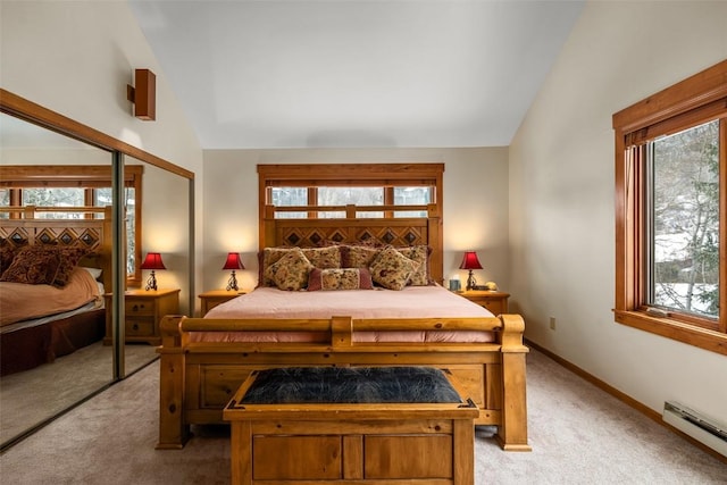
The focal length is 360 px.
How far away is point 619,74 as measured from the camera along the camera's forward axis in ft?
8.70

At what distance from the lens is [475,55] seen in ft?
11.3

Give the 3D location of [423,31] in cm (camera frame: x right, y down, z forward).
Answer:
(54, -190, 323)

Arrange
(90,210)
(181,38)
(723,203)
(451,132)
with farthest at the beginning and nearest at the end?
(451,132)
(181,38)
(90,210)
(723,203)

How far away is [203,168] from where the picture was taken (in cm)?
443

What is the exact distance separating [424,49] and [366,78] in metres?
0.63

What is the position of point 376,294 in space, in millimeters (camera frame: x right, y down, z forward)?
(107, 427, 2939)

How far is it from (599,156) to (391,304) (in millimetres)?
2103

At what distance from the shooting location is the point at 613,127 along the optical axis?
8.92 feet

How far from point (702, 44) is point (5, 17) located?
391cm

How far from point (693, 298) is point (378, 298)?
2.02 metres

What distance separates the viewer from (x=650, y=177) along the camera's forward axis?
2.57 meters

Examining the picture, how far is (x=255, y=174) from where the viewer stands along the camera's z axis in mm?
4434

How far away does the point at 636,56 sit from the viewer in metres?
2.50

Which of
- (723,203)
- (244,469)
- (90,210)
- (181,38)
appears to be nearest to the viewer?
(244,469)

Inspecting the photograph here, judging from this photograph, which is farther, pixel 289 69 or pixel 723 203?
pixel 289 69

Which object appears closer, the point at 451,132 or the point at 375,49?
the point at 375,49

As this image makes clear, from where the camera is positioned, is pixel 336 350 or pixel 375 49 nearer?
pixel 336 350

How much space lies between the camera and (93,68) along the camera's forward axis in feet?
8.63

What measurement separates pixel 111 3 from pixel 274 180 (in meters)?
2.15

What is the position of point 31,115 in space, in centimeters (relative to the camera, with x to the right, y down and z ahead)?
(-198, -76, 214)

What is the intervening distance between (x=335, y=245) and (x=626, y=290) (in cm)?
259

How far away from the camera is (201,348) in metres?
2.05
